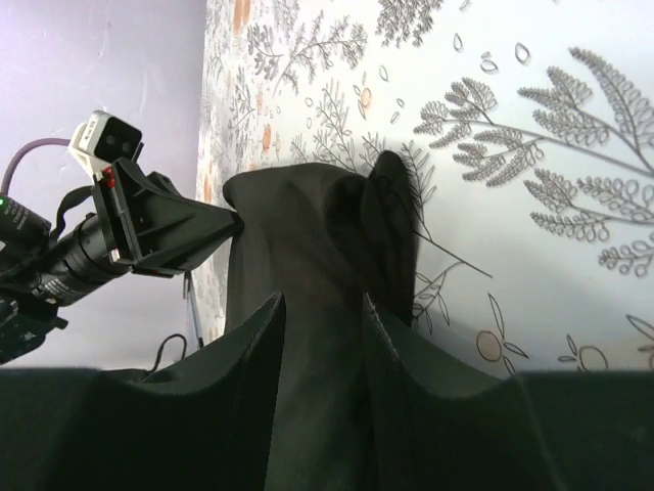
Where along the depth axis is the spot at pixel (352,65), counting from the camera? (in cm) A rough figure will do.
around 17 cm
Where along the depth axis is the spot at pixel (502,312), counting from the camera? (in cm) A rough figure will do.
around 10 cm
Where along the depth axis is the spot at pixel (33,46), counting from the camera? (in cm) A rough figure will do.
around 56 cm
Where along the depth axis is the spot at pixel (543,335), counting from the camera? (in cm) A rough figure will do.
around 9 cm
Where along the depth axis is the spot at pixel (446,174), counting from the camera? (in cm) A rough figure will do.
around 12 cm
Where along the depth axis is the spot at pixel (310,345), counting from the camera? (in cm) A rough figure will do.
around 18 cm
